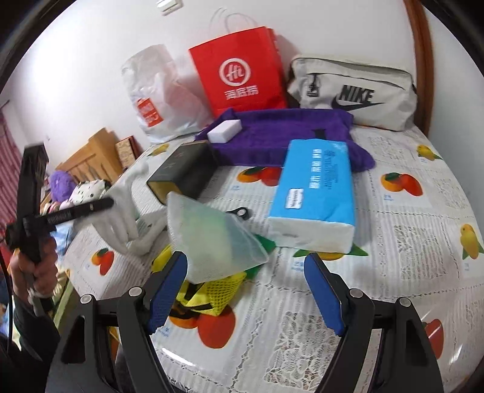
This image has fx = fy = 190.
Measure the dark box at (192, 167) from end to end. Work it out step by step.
Real size: about 13.7 cm
Edge pixels: (160, 202), (211, 147)
Apparent size = sqrt((211 - 160)^2 + (202 - 147)^2) = 75 px
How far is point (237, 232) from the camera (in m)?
0.202
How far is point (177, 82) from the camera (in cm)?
44.9
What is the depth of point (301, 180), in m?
0.197
